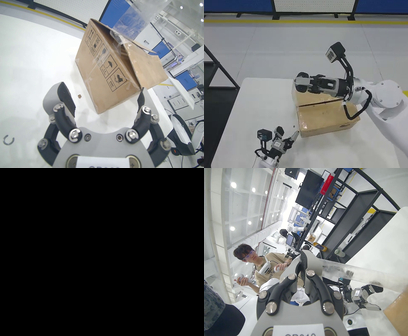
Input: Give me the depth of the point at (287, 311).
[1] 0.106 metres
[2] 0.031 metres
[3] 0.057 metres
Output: 3
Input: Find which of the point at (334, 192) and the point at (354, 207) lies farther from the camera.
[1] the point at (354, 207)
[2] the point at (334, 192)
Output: 2
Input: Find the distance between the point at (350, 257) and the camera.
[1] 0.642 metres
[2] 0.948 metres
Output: 2
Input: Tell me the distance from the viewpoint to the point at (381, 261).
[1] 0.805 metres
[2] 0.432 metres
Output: 2
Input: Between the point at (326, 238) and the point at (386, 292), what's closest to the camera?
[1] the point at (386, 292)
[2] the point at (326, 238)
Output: 1
